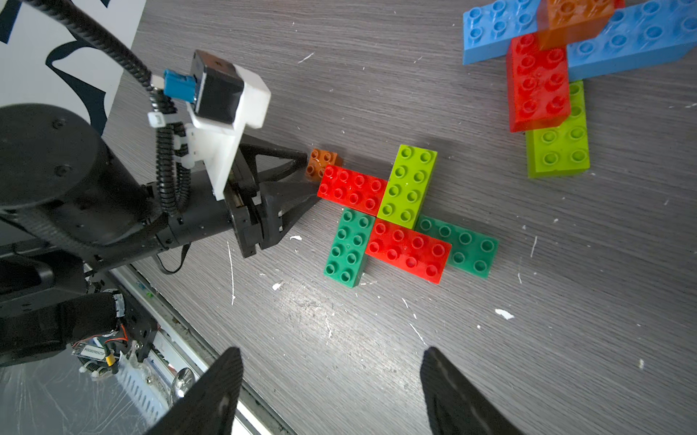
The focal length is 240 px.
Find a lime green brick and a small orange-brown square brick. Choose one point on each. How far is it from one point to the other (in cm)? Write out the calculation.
Lime green brick: at (410, 178), depth ≈ 20.6 cm
Small orange-brown square brick: at (323, 157), depth ≈ 26.9 cm
Gap across the image ≈ 8.3 cm
Depth gap = 26.9 − 20.6 = 6.3 cm
Distance = √(gap across the image² + depth gap²) = √(8.3² + 6.3²) = 10.4 cm
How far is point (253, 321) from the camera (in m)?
0.31
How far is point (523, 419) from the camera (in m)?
0.19
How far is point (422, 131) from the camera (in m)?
0.24
